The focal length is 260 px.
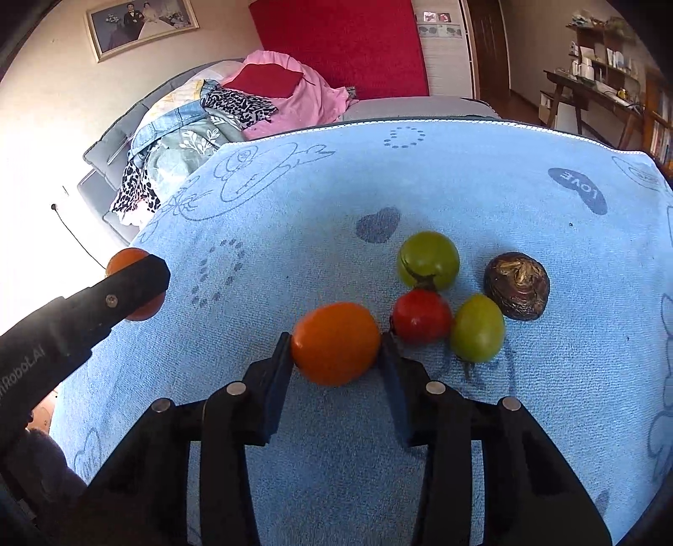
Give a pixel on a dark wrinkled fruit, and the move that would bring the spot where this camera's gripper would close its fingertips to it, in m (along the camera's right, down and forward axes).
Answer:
[517, 286], offset (0.091, -0.031, -0.023)

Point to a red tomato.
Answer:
(421, 315)

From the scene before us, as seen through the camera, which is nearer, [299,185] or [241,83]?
[299,185]

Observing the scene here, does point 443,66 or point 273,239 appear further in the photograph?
point 443,66

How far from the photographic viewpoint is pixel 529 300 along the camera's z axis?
0.333 feet

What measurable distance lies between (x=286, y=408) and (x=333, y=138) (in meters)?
0.31

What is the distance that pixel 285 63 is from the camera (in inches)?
54.36

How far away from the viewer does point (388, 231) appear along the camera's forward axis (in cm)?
17.5

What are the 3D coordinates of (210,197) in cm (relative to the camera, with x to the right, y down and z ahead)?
(-14.9, -9.5, 27.8)

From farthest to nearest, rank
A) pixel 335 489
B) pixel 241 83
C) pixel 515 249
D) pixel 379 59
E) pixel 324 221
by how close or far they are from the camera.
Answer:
1. pixel 379 59
2. pixel 241 83
3. pixel 324 221
4. pixel 515 249
5. pixel 335 489

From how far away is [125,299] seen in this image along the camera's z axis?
0.257 feet

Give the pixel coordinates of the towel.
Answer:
(463, 177)

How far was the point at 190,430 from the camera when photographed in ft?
0.20

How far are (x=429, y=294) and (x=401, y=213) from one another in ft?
0.28

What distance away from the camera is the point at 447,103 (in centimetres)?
137.5

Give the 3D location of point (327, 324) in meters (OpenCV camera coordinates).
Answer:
(-0.002, 0.020, 0.107)

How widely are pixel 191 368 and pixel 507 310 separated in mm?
190

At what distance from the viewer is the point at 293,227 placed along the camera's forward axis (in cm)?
20.0

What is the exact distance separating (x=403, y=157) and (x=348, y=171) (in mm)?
60

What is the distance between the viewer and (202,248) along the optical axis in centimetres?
21.9
